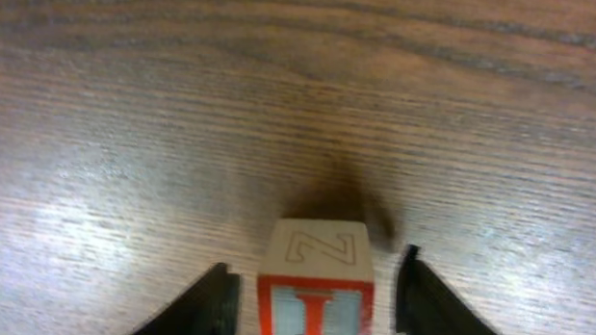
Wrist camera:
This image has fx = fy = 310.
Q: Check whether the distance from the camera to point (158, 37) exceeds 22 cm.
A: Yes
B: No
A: B
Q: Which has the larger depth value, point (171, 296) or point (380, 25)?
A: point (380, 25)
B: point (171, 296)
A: B
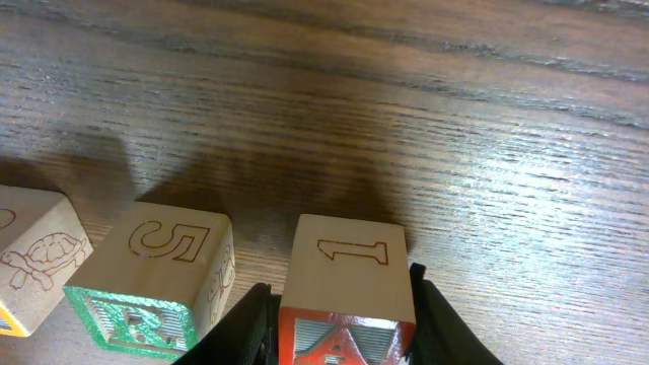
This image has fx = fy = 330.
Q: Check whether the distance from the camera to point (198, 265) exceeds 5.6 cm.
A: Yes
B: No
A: A
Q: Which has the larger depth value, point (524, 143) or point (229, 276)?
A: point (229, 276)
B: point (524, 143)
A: A
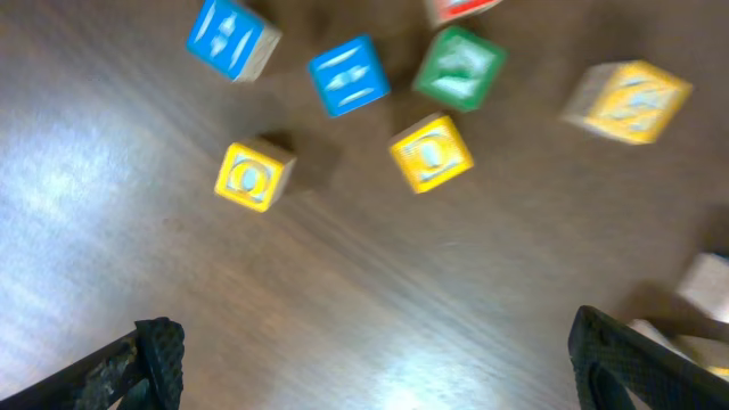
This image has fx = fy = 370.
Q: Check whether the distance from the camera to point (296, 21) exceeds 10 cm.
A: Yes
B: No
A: A
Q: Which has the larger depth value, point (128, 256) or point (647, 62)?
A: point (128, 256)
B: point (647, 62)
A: A
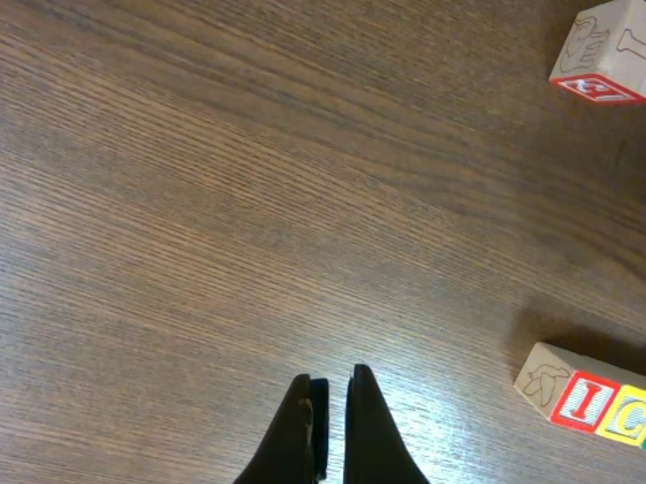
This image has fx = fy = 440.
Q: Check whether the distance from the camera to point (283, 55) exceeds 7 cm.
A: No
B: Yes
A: B
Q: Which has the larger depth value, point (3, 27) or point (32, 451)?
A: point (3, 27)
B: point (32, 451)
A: B
